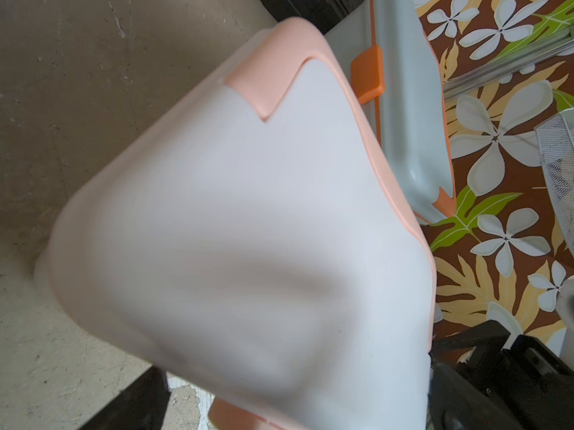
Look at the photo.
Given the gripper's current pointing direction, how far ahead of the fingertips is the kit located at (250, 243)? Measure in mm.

Around 10 millimeters forward.

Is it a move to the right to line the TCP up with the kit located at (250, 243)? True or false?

false

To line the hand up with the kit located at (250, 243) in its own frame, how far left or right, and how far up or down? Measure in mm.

You'd move 16 millimeters left and 47 millimeters up.

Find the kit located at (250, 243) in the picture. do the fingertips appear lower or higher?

In the picture, the fingertips appear lower than the kit located at (250, 243).

